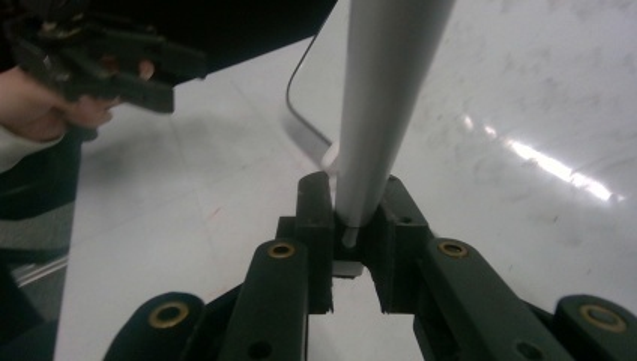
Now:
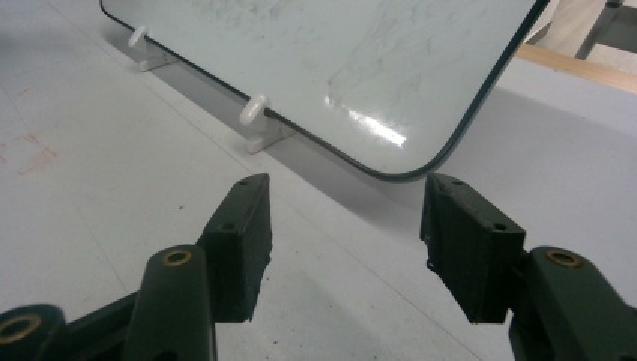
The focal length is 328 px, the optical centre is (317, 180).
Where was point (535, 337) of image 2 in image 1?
on the gripper
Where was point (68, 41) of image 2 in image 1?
[251, 134]
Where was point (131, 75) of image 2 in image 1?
hidden
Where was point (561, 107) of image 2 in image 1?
out of view
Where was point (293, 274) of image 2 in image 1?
out of view
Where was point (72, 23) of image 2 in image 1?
[254, 108]
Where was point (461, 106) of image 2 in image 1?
out of view
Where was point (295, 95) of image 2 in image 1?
out of view
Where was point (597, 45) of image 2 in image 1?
out of view
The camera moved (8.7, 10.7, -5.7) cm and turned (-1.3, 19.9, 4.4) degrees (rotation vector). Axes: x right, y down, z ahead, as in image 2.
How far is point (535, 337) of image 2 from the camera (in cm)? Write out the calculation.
Same point in image 1: it moves with the camera, so can't triangulate
Depth by eye ≈ 6.3 cm
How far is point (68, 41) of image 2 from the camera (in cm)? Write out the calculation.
Same point in image 1: (251, 134)
Lens distortion: small
Without the rotation = (251, 134) rotated by (1.3, -19.9, -4.4) degrees = (113, 130)
Shift in y = 130 − 41 = 89 px
Pixels from centre = 130 − 180 = -50 px
Depth = (focal length × move down − pixels from centre × move ahead) / shift = (328 × 10.7 − (-50) × (-5.7)) / 89 = (3509.6 − 285) / 89 = 3224.6 / 89 = 36.2 cm
